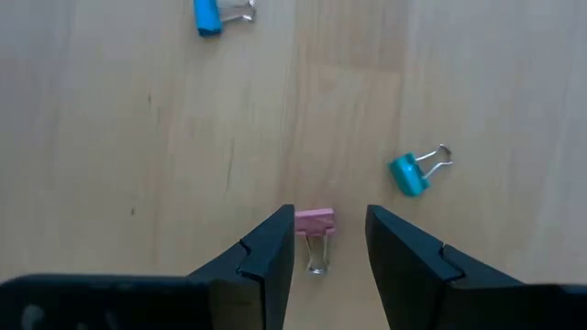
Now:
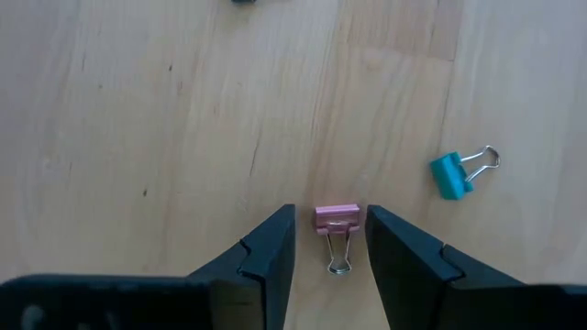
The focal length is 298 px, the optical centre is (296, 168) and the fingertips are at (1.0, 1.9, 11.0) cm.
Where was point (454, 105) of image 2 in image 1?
[405, 112]
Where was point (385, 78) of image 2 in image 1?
[341, 91]
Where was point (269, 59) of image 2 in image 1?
[236, 83]
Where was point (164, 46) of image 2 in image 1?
[144, 80]
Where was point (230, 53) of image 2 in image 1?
[201, 81]
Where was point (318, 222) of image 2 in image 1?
[296, 226]
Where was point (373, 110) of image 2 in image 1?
[333, 120]
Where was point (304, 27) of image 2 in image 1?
[266, 54]
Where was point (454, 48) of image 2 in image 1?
[401, 62]
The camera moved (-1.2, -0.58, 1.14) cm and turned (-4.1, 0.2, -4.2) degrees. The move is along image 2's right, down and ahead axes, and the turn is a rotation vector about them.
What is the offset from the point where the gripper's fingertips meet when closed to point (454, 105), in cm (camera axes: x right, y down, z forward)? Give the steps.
Same point in image 1: (405, 112)
Lens distortion: small
Without the rotation = (405, 112) rotated by (4.1, -0.2, 4.2) degrees = (410, 98)
Disparity in x = 410 − 454 = -44 px
Pixels from centre = 410 − 296 = 114 px
Depth = (focal length × move right − pixels from centre × move ahead) ÷ disparity = (298 × (-1.2) − 114 × 1.14) ÷ (-44) = (-357.6 − 129.96) ÷ (-44) = -487.56 ÷ (-44) = 11.1 cm
Right of the camera = (x − centre x) × depth ÷ focal length = (454 − 296) × 11.1 ÷ 298 = 5.9 cm
Down from the camera = (y − centre y) × depth ÷ focal length = (105 − 168) × 11.1 ÷ 298 = -2.3 cm
Offset = (right, down, depth) − fingertips = (5.9, -2.3, 11.1) − (1.0, 1.9, 11.0) = (4.9, -4.2, 0.1) cm
If I closed now, would that point be between the fingertips? no
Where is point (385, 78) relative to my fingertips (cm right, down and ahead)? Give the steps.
Same point in image 1: (341, 91)
Lens distortion: small
Without the rotation = (341, 91) rotated by (4.1, -0.2, 4.2) degrees = (347, 71)
Disparity in x = 347 − 385 = -38 px
Pixels from centre = 347 − 296 = 51 px
Depth = (focal length × move right − pixels from centre × move ahead) ÷ disparity = (298 × (-1.2) − 51 × 1.14) ÷ (-38) = (-357.6 − 58.14) ÷ (-38) = -415.74 ÷ (-38) = 10.9 cm
Right of the camera = (x − centre x) × depth ÷ focal length = (385 − 296) × 10.9 ÷ 298 = 3.3 cm
Down from the camera = (y − centre y) × depth ÷ focal length = (78 − 168) × 10.9 ÷ 298 = -3.3 cm
Offset = (right, down, depth) − fingertips = (3.3, -3.3, 10.9) − (1.0, 1.9, 11.0) = (2.3, -5.2, -0.1) cm
If I closed now, would that point be between the fingertips? no
